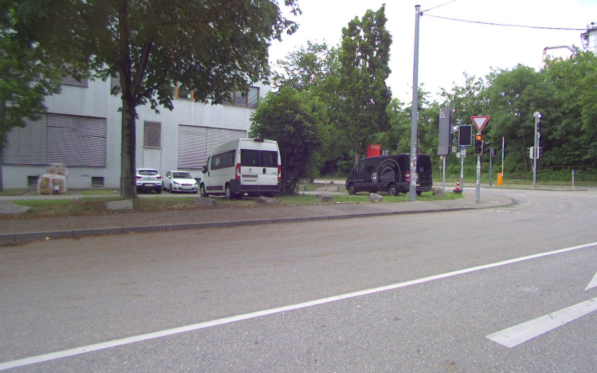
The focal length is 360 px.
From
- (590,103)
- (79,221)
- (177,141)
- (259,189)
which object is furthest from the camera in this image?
(590,103)

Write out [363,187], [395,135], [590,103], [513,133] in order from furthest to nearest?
1. [395,135]
2. [513,133]
3. [590,103]
4. [363,187]

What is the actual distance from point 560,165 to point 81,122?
146 feet

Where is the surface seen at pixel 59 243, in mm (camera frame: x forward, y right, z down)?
(7184, -4759, 1090)

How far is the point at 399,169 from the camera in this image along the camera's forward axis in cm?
1909

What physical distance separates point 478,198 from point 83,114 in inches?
1020

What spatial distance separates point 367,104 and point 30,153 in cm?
2321

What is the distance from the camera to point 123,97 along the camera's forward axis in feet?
39.7

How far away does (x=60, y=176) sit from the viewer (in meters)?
20.6

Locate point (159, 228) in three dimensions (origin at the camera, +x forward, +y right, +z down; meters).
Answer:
(8.97, -3.48, 1.00)

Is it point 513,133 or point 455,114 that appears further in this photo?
point 455,114

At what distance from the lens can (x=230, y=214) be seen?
10.8 m

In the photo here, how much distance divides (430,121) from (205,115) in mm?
35566

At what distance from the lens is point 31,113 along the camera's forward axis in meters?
23.5

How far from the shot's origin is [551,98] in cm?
3909

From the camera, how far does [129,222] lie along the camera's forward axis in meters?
9.10

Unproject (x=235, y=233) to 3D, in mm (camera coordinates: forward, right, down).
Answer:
(8528, -1505, 1070)

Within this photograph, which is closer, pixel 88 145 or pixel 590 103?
pixel 88 145

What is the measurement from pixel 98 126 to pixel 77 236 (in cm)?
2070

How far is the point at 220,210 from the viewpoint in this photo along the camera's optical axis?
11569 mm

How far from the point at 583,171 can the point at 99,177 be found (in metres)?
43.7

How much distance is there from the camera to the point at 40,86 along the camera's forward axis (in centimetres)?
2069

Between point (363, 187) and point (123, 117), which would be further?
point (363, 187)
